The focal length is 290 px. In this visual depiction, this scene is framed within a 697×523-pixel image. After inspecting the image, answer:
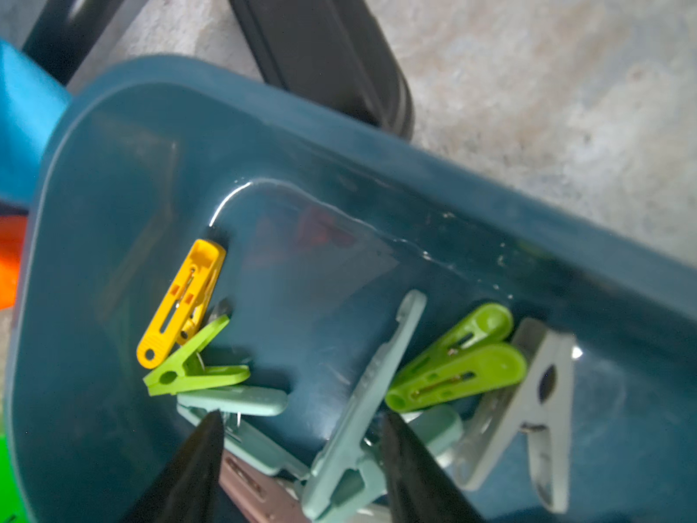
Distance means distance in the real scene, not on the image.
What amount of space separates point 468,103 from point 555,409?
96 mm

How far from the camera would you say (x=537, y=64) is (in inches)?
4.03

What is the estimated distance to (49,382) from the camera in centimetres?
9.9

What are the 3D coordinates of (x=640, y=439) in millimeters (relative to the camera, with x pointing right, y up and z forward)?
(86, -50, 102)

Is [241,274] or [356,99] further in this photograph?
[241,274]

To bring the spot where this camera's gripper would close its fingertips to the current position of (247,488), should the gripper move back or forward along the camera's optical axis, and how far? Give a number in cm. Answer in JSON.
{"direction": "forward", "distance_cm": 2.7}

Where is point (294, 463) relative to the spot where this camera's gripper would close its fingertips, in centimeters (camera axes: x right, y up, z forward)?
(-1.1, -3.3, 3.4)

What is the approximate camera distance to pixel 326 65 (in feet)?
0.245

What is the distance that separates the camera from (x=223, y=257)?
0.130 metres

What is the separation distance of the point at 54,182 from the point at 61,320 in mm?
52

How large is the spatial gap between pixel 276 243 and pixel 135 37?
13.0cm

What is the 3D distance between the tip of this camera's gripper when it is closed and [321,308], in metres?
0.045

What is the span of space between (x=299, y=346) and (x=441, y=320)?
6.1 cm

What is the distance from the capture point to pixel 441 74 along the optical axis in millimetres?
108

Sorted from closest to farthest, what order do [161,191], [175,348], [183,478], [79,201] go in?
[183,478]
[79,201]
[161,191]
[175,348]

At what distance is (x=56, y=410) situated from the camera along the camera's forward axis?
0.102 metres

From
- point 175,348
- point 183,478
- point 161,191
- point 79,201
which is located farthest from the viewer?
point 175,348

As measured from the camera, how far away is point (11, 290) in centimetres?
13.0

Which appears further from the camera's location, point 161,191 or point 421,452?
point 161,191

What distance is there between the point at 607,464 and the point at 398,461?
0.077 m

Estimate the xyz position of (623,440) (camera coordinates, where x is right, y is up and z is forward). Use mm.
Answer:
(82, -51, 102)

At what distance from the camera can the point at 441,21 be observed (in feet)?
0.350

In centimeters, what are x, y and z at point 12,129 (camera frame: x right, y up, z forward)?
(-14.6, 5.4, 10.7)

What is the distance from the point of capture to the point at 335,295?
123 millimetres

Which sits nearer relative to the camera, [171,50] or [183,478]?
[183,478]

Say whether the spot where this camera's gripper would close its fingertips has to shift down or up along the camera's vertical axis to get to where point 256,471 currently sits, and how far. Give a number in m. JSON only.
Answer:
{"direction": "down", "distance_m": 0.036}

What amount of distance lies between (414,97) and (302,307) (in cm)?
8.8
